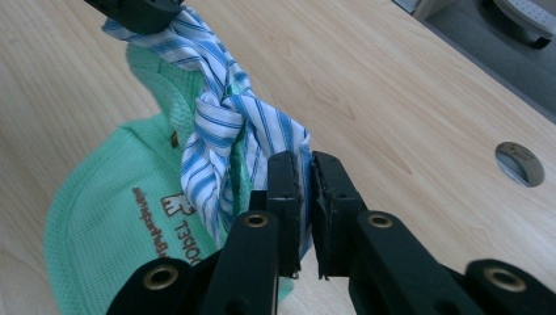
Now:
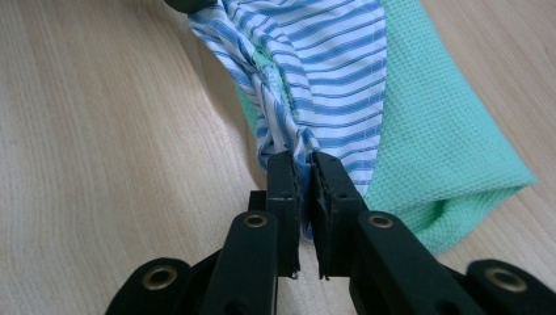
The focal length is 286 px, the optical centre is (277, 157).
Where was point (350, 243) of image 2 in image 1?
on the gripper
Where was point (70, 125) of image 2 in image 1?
out of view
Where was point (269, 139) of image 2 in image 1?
moved
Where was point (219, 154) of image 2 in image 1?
out of view
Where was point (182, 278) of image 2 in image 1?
on the gripper
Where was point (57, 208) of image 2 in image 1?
out of view
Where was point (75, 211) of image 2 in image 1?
out of view
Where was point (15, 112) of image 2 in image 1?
out of view
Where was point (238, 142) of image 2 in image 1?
out of view
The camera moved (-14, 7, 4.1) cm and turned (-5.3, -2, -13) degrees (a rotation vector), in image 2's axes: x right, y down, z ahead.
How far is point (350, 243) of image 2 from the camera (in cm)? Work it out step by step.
Same point in image 1: it moves with the camera, so can't triangulate
Estimated depth ≈ 7.4 cm
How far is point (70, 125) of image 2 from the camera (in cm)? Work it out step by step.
Same point in image 1: out of view, so can't triangulate
Estimated depth ≈ 12.3 cm
